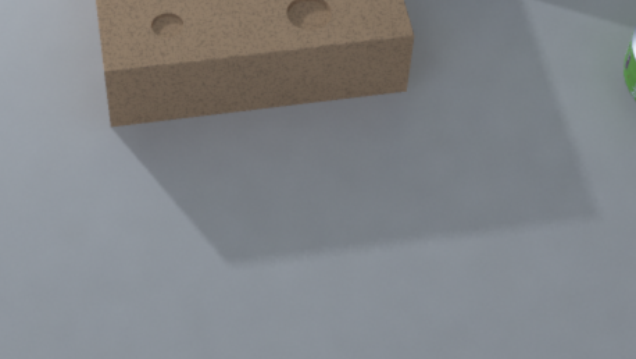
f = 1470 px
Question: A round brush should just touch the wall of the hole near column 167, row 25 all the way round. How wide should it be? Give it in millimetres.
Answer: 19

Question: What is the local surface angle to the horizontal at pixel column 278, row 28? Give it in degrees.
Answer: 0

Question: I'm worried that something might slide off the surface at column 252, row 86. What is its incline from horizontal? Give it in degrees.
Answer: 90

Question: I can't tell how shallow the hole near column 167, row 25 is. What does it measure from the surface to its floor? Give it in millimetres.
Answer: 3

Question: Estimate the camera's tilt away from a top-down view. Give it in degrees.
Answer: 34

